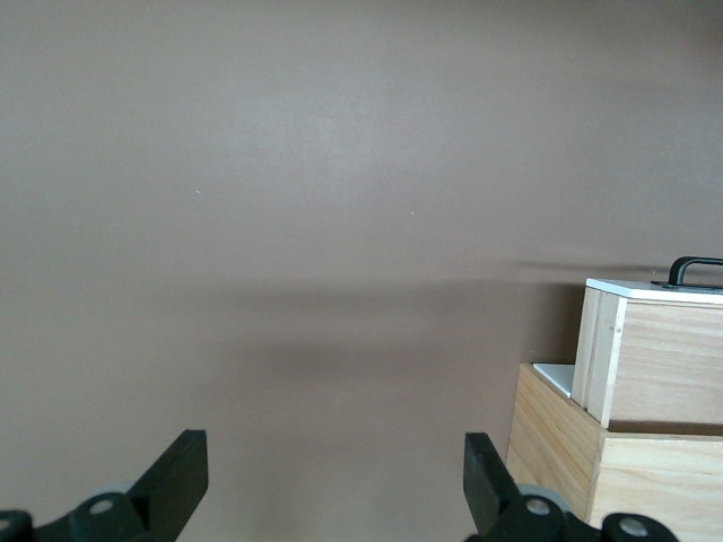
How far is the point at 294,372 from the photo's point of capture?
60.9 centimetres

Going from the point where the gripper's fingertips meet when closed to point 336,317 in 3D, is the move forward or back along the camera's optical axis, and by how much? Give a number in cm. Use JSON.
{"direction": "forward", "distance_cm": 43.5}

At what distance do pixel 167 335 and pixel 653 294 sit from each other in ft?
1.90

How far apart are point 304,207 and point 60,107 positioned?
0.32m

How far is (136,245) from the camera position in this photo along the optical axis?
56.6cm

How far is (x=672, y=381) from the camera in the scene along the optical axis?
499 millimetres

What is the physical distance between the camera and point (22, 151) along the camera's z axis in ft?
1.76

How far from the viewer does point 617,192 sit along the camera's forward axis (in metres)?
0.60

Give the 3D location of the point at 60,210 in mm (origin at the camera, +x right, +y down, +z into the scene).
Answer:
(-388, -83, 552)

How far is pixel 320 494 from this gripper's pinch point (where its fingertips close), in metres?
0.55

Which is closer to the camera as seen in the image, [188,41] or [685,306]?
[685,306]

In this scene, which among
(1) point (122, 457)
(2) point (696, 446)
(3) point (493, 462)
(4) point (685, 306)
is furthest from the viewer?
(1) point (122, 457)

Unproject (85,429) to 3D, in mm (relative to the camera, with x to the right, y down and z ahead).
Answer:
(-389, 214, 603)

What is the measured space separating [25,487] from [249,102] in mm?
615

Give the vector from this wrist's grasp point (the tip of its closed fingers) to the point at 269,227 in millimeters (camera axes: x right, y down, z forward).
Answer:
(-115, -126, 410)

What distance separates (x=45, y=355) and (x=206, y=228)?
0.912 feet

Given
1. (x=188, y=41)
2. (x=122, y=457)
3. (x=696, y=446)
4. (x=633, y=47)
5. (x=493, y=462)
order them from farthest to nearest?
(x=122, y=457) → (x=633, y=47) → (x=188, y=41) → (x=696, y=446) → (x=493, y=462)

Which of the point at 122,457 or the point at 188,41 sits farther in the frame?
the point at 122,457

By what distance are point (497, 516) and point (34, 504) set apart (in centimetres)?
75.6

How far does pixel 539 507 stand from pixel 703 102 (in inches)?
27.54

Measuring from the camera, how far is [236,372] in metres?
0.60

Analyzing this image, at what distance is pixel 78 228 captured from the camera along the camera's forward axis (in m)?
0.56

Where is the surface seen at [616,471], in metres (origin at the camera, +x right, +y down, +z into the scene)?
(0.253, 0.197, 0.437)

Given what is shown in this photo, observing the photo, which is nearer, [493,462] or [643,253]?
[493,462]

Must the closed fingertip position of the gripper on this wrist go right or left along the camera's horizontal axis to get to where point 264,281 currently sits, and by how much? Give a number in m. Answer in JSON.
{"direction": "left", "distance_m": 0.123}

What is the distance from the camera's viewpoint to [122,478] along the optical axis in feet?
2.02

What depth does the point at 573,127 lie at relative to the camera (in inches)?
22.80
